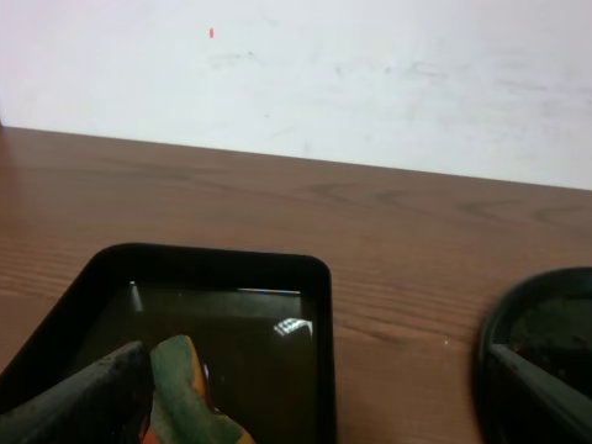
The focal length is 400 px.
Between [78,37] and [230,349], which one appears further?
[78,37]

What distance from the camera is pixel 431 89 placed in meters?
0.54

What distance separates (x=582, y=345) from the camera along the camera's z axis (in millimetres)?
314

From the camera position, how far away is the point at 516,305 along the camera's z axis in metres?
0.34

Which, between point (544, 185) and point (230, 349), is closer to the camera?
point (230, 349)

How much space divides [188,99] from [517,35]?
0.45m

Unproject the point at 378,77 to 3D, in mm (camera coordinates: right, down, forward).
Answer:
(112, -198, 542)

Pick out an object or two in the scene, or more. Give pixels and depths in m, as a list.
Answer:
- green-orange sponge (185, 382): 0.240 m

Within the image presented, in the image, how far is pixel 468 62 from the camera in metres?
0.52

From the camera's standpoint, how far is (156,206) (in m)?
0.48

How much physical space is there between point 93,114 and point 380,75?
0.43 metres

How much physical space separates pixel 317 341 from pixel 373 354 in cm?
4.4

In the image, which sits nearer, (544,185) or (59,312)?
(59,312)

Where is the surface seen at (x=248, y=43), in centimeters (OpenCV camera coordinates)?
(-6.3, -24.0, 54.2)

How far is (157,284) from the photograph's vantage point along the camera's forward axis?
35.2cm

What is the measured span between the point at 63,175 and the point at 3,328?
273 mm

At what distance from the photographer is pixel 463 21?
0.49 m

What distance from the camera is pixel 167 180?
20.99 inches
